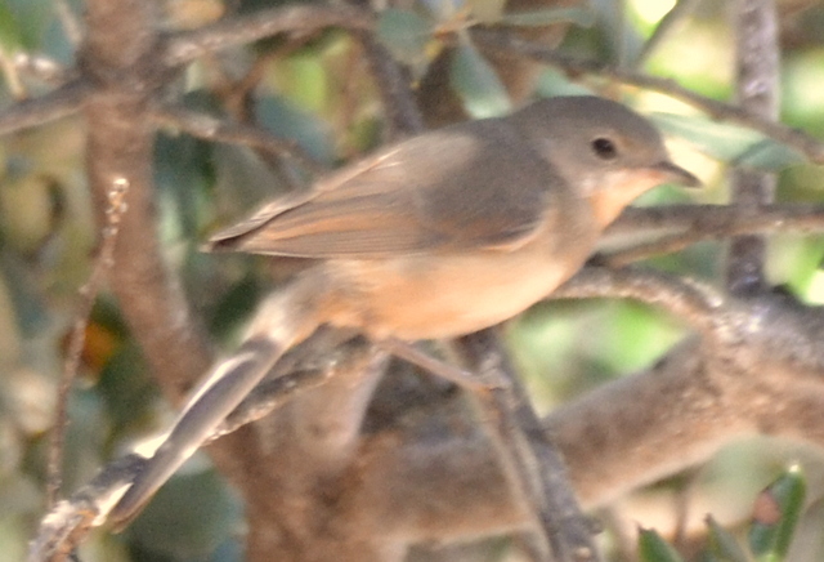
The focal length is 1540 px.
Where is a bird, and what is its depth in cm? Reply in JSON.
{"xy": [426, 240], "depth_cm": 29.3}
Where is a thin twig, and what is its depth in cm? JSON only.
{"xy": [80, 333], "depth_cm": 24.2}
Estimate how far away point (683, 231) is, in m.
0.292
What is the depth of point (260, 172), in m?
0.348
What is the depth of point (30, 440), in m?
0.329
